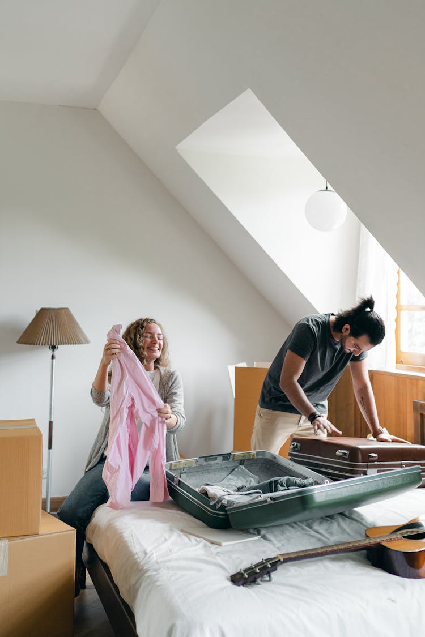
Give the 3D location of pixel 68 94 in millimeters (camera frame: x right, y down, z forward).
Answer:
(-922, -1436, 3697)

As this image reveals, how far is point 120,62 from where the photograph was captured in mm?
3227

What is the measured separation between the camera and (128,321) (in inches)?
159

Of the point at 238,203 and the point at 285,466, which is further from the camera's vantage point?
the point at 238,203

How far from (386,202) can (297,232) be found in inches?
56.8

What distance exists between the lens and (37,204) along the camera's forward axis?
385cm

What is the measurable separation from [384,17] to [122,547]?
1.69 metres

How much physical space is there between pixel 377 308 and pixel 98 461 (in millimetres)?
1931

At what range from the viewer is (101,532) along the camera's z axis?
6.28 feet

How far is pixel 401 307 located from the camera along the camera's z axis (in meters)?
3.70

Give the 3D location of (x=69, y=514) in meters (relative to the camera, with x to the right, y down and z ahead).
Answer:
(-0.55, 0.76, 2.22)

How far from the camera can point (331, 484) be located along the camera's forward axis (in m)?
1.75

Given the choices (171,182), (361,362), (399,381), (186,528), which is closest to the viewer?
(186,528)

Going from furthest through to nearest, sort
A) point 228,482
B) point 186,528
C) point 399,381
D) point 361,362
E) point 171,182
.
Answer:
point 171,182 → point 399,381 → point 361,362 → point 228,482 → point 186,528

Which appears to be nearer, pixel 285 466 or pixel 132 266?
pixel 285 466

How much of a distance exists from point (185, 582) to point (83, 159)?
3.20 metres

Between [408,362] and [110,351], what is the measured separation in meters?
2.16

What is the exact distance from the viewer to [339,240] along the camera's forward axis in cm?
384

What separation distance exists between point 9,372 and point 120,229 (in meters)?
1.22

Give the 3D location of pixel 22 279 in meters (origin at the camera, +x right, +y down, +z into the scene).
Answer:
(-1.25, -0.26, 3.79)

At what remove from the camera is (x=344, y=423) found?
3795 mm

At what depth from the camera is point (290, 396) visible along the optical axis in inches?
97.6

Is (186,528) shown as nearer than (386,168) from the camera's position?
Yes
